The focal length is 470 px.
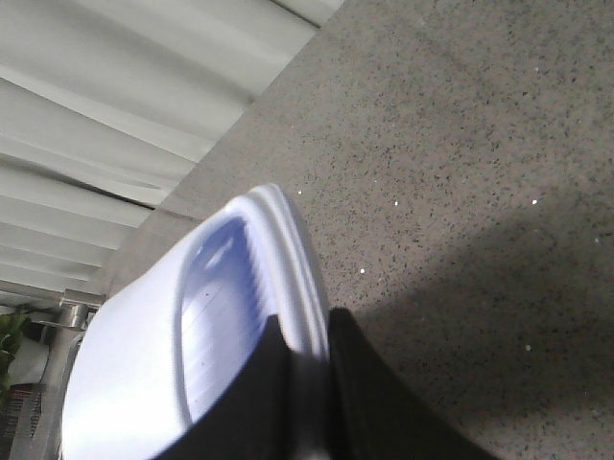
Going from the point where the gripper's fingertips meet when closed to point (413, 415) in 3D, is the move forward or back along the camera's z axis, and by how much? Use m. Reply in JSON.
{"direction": "back", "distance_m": 0.046}

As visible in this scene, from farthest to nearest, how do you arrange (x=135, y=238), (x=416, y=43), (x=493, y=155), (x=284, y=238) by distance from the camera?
(x=135, y=238) > (x=416, y=43) > (x=493, y=155) > (x=284, y=238)

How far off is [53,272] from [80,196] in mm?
486

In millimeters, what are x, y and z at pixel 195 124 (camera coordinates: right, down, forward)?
(-185, -154, 754)

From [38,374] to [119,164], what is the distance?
1.172 metres

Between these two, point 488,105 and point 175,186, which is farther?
point 175,186

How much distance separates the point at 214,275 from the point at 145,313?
25 millimetres

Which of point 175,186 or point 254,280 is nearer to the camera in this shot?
point 254,280

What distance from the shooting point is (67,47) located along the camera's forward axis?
0.633 m

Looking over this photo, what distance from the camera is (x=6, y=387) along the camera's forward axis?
157.0cm

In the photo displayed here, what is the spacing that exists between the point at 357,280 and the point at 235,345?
241 mm

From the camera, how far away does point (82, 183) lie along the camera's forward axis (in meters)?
0.966

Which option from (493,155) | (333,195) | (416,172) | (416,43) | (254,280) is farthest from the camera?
(333,195)

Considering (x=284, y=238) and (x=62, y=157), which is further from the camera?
(x=62, y=157)

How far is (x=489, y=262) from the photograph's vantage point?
0.944ft

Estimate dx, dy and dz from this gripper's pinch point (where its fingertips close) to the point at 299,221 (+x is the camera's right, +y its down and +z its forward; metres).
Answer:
(-0.003, -0.031, 0.001)

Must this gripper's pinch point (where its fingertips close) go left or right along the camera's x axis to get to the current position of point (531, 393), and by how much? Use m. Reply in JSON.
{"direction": "right", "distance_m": 0.113}

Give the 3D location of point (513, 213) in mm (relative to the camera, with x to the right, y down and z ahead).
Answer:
(123, -4, 285)

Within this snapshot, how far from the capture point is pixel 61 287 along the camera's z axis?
1424 mm

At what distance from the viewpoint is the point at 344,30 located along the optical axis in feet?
1.764

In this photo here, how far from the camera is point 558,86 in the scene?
0.286 metres

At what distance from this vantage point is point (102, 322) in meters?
0.157

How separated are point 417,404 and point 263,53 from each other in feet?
2.054

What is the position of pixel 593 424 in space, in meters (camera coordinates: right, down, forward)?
(0.130, 0.094, 0.217)

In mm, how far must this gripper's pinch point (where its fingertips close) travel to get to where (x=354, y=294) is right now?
271

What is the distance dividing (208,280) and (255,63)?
564 mm

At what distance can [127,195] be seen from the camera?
38.42 inches
